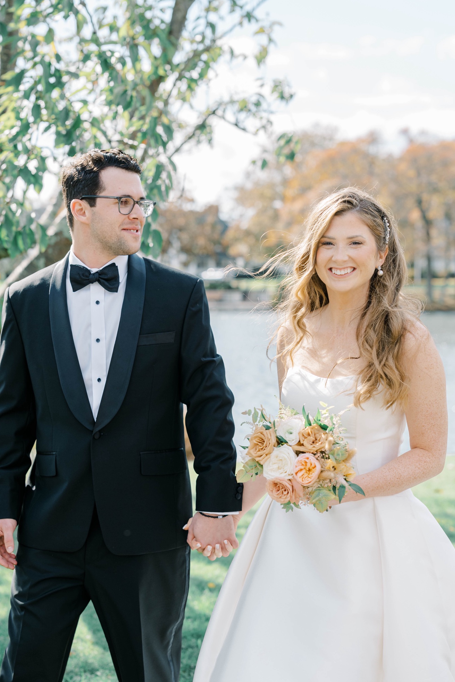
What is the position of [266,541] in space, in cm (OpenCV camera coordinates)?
(16, 80, 272)

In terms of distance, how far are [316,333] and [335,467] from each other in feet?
2.88

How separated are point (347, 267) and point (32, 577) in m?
1.69

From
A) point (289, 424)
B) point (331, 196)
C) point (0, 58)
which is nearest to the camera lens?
point (289, 424)

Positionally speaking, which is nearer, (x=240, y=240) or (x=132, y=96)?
(x=132, y=96)

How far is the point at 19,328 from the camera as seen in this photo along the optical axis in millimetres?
2586

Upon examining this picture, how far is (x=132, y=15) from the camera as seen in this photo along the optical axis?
4.92 meters

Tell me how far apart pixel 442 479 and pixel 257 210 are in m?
38.8

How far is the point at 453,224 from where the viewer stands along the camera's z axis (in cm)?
3820

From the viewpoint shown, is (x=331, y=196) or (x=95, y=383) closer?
(x=95, y=383)

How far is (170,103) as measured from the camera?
22.2 ft

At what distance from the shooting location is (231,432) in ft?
8.37

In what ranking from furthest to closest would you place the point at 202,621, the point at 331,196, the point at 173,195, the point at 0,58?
the point at 173,195 > the point at 0,58 > the point at 202,621 > the point at 331,196

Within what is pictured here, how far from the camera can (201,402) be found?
8.23 ft

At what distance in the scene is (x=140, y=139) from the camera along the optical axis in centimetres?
469

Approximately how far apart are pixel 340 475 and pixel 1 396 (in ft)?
4.21

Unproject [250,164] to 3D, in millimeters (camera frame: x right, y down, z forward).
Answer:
(232, -1818, 6950)

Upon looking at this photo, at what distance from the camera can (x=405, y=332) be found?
2696mm

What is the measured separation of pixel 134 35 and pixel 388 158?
108 feet

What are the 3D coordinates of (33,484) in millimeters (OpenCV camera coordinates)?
(-737, 548, 2575)

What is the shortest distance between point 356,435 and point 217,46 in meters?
4.66

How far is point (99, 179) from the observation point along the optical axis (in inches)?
100

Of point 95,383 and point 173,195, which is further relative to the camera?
point 173,195
